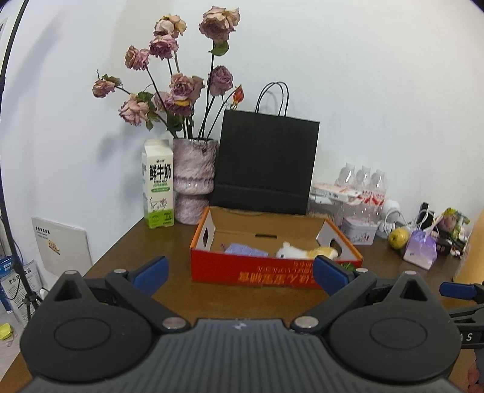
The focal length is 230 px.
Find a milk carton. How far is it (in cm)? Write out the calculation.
Location: (158, 187)
Endpoints: (142, 184), (173, 183)
Apparent size = √((173 − 142)² + (184 − 183)²) = 31 px
Real size ≈ 8.1 cm
Depth = focal length × real size / apparent size = 230 × 8.1 / 31 = 60.1 cm
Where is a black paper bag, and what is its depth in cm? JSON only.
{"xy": [264, 166], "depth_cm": 58.1}
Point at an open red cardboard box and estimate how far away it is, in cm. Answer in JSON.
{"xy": [272, 272], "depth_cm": 38.4}
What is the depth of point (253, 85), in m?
0.621
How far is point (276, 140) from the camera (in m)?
0.560
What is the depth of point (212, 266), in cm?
37.9
